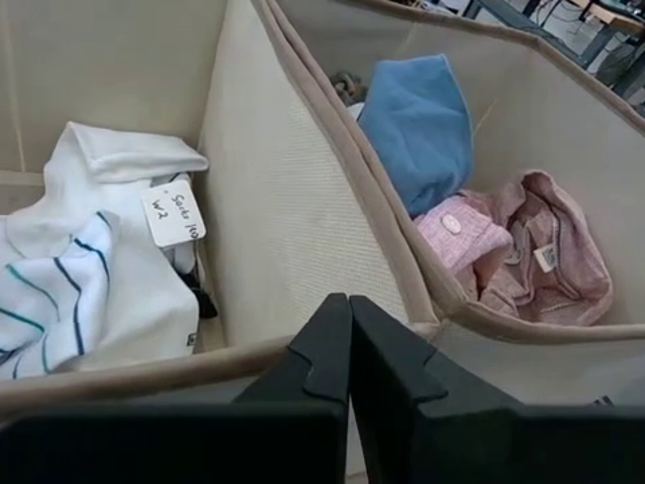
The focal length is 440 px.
i need the depth for the surface at (88, 218)
I need it in mm.
Answer: It's roughly 298 millimetres from the lens.
i need the depth for the surface at (548, 186)
I need it in mm.
Answer: About 396 millimetres from the camera.
What's the depth to the surface at (71, 430)? I need it in mm.
Answer: Approximately 32 millimetres.
